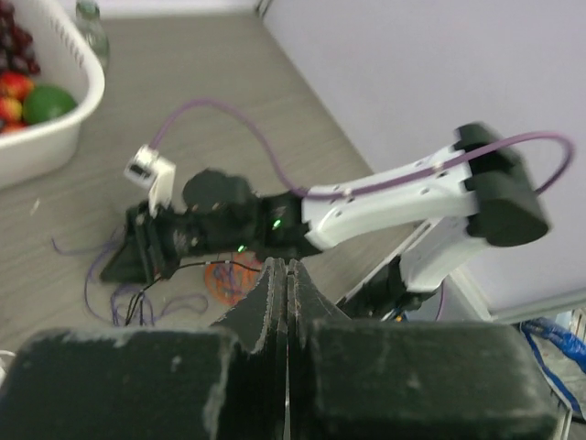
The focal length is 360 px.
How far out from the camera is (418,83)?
0.783 metres

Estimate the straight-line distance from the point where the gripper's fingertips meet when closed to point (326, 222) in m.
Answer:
0.254

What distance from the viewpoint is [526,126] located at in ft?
2.227

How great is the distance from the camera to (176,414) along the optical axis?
0.096ft

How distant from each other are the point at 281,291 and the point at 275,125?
0.730m

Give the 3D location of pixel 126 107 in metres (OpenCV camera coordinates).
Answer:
(-0.292, -0.199, 0.624)

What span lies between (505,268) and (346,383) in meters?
0.919

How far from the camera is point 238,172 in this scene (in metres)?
0.686

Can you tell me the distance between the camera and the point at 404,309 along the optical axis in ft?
2.086

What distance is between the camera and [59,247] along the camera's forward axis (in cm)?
47.9

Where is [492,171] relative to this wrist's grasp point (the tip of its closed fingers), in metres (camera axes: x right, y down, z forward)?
(0.189, -0.065, 0.185)

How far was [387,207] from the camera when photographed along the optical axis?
371mm

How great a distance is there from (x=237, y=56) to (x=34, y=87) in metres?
0.468

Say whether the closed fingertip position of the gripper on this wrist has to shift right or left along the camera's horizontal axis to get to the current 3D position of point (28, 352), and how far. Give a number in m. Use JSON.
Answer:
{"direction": "left", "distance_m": 0.021}

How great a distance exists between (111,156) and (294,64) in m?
0.553

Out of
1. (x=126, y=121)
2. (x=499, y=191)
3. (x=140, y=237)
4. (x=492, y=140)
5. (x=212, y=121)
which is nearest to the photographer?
(x=499, y=191)

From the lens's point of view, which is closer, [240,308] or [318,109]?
[240,308]

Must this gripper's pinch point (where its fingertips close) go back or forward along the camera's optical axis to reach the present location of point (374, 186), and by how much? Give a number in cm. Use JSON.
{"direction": "forward", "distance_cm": 23.2}

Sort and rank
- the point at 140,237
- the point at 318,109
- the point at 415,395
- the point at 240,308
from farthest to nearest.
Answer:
the point at 318,109, the point at 140,237, the point at 240,308, the point at 415,395

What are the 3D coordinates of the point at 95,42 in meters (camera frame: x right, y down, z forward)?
(-0.277, -0.250, 0.496)

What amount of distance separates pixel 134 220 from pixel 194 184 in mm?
102

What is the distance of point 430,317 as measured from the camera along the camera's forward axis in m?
0.786

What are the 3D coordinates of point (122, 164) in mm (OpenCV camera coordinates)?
(-276, -92, 575)

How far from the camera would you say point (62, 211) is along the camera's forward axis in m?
0.500

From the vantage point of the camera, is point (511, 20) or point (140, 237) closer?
point (140, 237)

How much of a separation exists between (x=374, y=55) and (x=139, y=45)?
1.661ft
